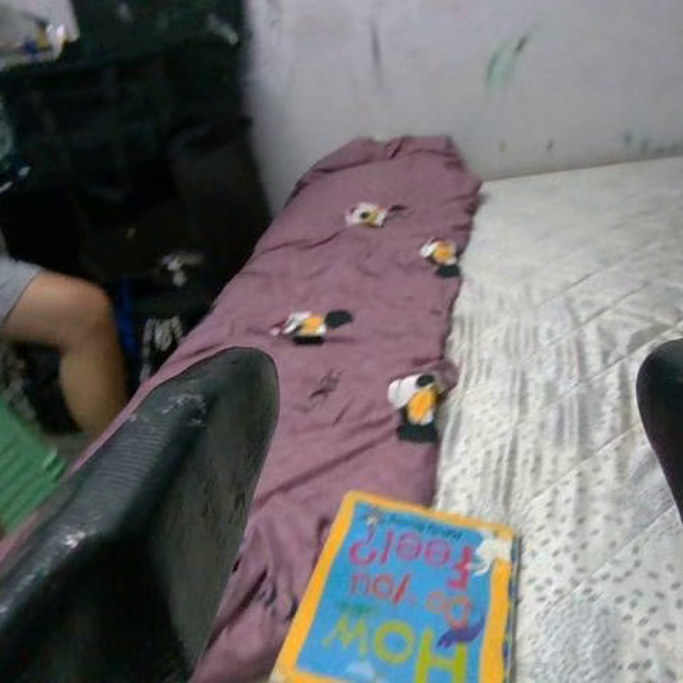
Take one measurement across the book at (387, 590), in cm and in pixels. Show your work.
Physical size ~ 16.6 cm
Opposite edges: (308, 587), (514, 595)
Apparent size = sqrt((514 - 308)**2 + (595 - 587)**2) = 206 px
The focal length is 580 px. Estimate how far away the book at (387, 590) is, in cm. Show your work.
Depth = focal length * physical size / apparent size = 580 * 16.6 / 206 = 46.7 cm
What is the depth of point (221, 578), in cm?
8.0
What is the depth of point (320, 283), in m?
1.033
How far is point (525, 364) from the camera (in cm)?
74.7
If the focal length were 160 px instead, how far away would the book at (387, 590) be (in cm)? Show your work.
Depth = focal length * physical size / apparent size = 160 * 16.6 / 206 = 12.9 cm
